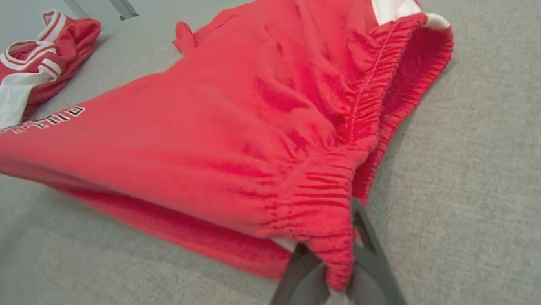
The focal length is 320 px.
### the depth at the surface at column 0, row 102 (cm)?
44.9

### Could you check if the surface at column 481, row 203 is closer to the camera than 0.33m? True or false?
True.

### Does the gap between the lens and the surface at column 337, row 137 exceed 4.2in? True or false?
True.

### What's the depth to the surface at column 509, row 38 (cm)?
18.7

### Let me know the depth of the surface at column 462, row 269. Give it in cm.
11.8

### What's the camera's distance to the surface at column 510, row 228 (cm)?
11.9

